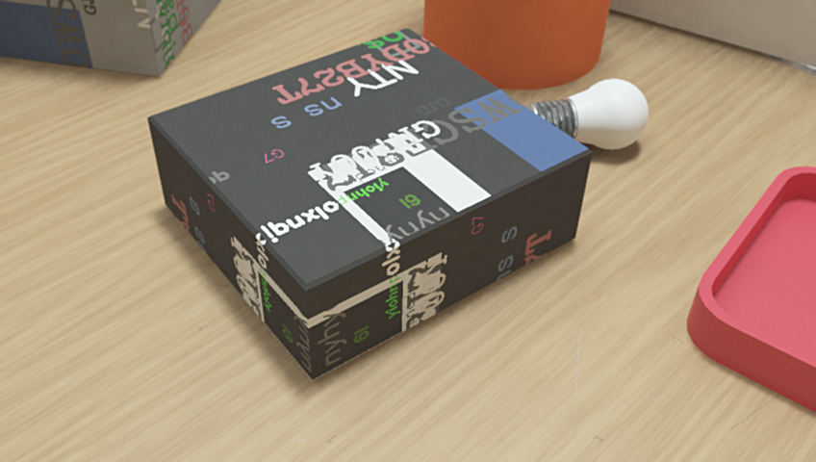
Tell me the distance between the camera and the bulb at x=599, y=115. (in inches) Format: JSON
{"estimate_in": 9.4}
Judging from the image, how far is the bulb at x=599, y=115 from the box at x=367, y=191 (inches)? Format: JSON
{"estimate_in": 3.2}
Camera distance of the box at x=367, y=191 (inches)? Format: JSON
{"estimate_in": 7.5}
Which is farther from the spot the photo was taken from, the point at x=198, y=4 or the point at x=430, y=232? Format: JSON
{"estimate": "point at x=198, y=4"}
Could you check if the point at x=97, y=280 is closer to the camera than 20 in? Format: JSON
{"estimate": true}
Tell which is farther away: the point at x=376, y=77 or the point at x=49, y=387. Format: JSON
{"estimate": "point at x=376, y=77"}
